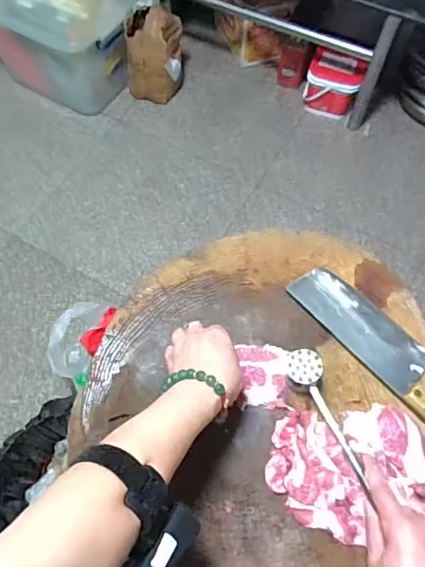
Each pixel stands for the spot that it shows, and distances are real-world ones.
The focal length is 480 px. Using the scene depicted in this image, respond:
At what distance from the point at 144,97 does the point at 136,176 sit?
32.5cm

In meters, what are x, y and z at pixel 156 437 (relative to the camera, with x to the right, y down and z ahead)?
(-0.044, 0.122, 0.379)

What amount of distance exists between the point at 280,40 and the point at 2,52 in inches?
39.16

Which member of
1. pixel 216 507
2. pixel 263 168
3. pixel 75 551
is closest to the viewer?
pixel 75 551

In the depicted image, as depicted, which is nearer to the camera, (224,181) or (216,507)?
(216,507)

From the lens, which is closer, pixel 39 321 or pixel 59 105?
pixel 39 321

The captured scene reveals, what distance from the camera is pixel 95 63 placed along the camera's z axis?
5.296ft

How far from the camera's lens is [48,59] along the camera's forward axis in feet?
5.347

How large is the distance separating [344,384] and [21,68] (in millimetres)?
1638

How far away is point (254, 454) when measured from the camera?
53.2 centimetres

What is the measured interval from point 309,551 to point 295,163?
141.2cm

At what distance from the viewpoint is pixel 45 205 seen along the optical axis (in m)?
1.567

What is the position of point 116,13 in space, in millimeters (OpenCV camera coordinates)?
(-318, -891, 1571)

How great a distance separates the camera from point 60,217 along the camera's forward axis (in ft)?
5.094

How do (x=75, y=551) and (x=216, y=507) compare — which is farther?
(x=216, y=507)

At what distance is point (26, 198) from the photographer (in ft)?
5.152

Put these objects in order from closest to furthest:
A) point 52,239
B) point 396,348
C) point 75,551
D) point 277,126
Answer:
point 75,551
point 396,348
point 52,239
point 277,126

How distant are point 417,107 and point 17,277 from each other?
60.52 inches

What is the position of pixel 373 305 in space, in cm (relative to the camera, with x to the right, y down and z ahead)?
(20.4, 2.8, 61.2)

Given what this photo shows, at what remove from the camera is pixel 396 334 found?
59.1 cm

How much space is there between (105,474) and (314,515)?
266 millimetres

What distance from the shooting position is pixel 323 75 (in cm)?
170.8

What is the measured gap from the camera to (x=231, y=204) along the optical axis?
1630 mm
